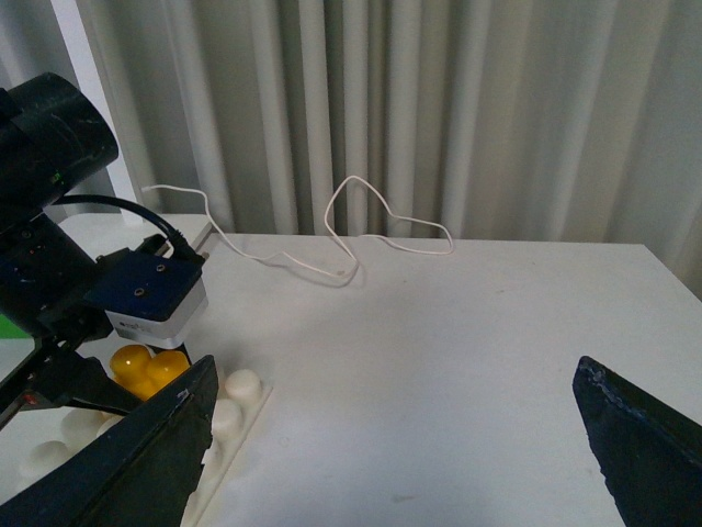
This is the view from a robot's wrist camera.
**Pick the farther one: point column 199, row 184 or point column 475, row 293.**
point column 199, row 184

**Find the distance between point column 489, row 474 and the camera. Answer in m. A rough figure will do. Number only.**
0.30

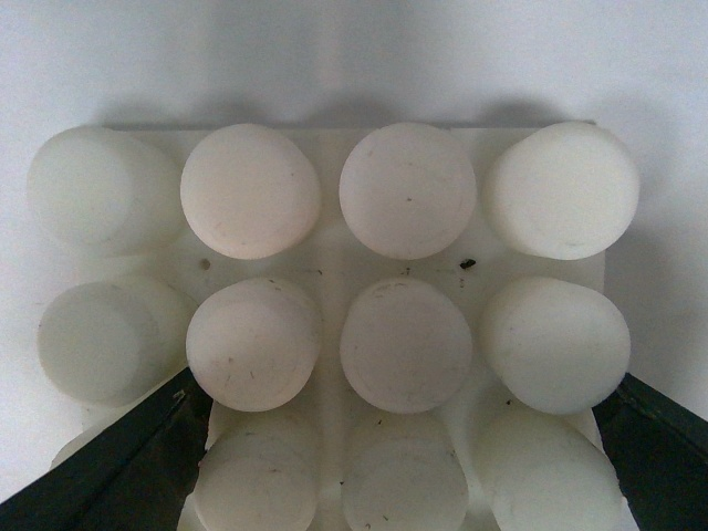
**Pick the farther one: point column 467, row 184 or point column 590, row 48.**
point column 590, row 48

**Find the distance between point column 578, row 104 and the camera. Answer in m. A rough figure will do. Number only.**
0.10

